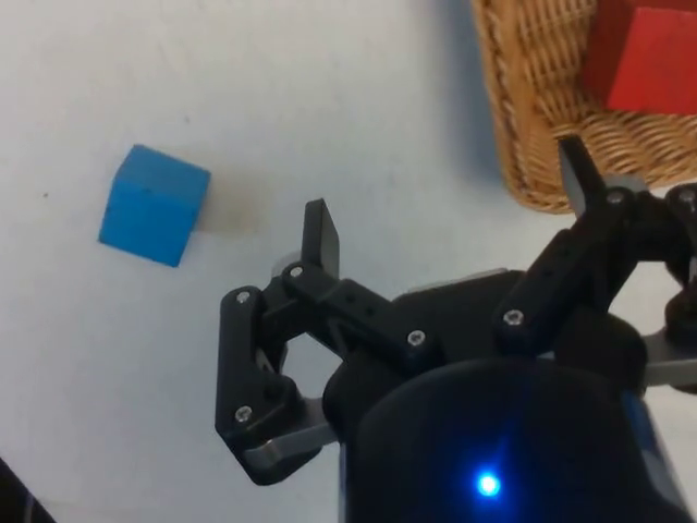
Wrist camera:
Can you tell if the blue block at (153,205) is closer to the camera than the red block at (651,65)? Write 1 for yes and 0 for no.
0
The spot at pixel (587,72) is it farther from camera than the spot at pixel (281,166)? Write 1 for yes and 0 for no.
0
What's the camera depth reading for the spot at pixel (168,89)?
40.1cm
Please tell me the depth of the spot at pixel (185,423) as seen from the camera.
56.3cm
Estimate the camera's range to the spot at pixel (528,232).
45.7cm
